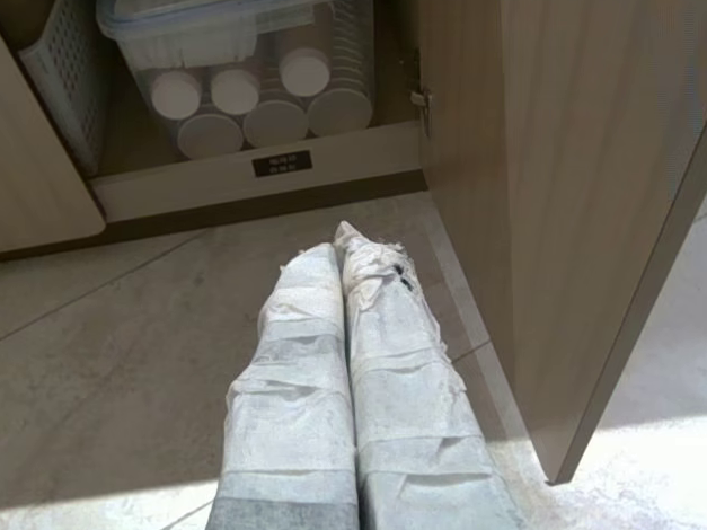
Say the depth of the spot at pixel 677,135. (in inches) Just the number.
Answer:
13.1
Say the depth of the spot at pixel 182,164. (in inches) Just the number.
Answer:
34.2
Say the depth of the spot at pixel 102,508. (in inches) Just the number.
Answer:
29.1
Say the depth of the spot at pixel 606,105. (in inches) Just the number.
Answer:
15.3
Say the depth of the spot at pixel 186,333. (in inches) Just the number.
Answer:
34.0
Say the depth of the spot at pixel 434,193. (in inches) Just the number.
Answer:
33.9
Find the depth of the spot at pixel 695,478. (in inches) Just the number.
Answer:
28.2
